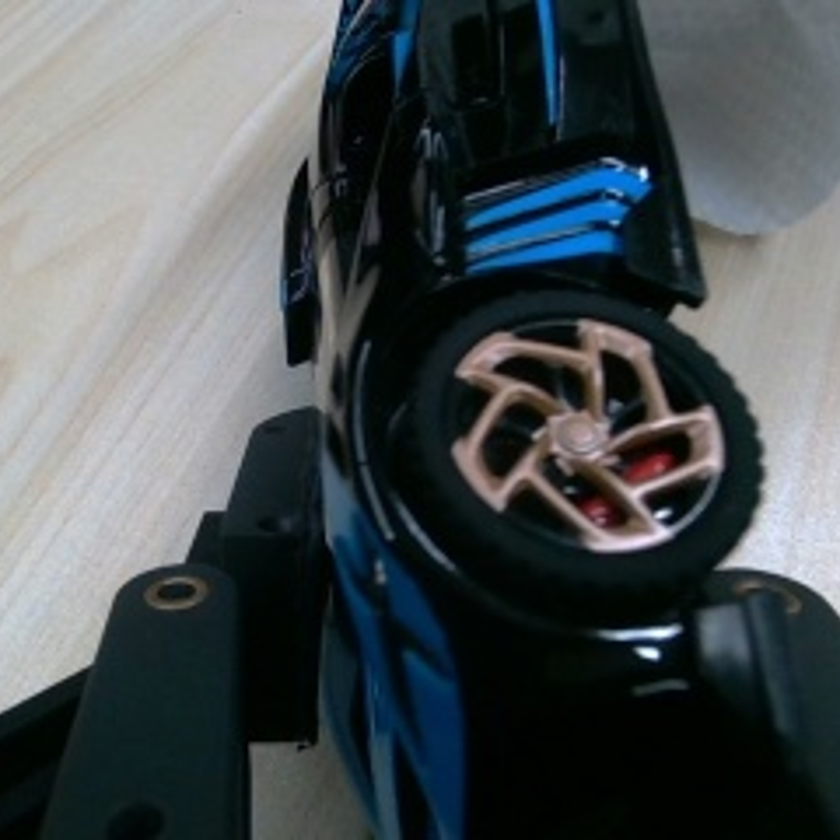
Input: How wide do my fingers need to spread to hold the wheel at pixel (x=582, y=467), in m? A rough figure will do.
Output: 0.03 m.
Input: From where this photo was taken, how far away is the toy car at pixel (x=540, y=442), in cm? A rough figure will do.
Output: 7 cm.
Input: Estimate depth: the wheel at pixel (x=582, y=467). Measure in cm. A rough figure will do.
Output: 6 cm.
